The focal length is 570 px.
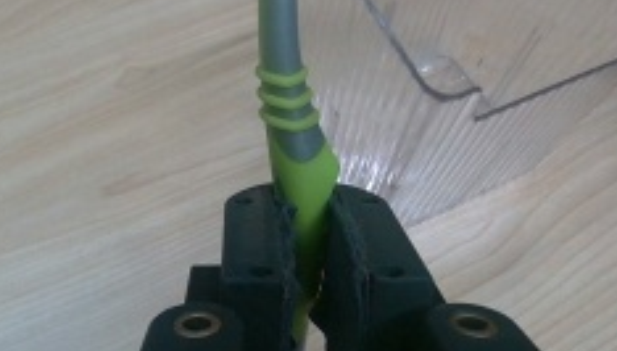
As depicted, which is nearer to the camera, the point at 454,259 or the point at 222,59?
the point at 454,259

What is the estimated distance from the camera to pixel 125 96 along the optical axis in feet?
0.931

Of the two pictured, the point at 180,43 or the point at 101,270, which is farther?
the point at 180,43

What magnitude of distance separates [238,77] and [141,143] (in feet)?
0.205

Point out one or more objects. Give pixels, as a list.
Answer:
- clear plastic box [481, 19]

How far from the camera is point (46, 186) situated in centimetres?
25.3

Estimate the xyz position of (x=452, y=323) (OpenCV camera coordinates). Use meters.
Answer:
(0.018, 0.019, 0.074)

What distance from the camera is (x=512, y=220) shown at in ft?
0.896

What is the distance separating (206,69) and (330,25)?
4.54 inches

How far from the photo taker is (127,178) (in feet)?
0.853

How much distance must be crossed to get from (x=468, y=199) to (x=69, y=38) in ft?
0.719

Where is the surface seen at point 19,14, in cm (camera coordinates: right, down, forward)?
(-15.8, -8.8, 30.4)

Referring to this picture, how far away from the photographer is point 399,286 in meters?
0.079

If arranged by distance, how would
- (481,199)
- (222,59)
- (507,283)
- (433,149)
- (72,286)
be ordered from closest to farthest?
(433,149) → (72,286) → (507,283) → (481,199) → (222,59)

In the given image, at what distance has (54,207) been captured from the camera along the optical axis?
247mm

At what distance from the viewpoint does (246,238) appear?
0.089m

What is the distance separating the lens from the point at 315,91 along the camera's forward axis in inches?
9.30

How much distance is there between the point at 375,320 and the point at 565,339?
19.9cm
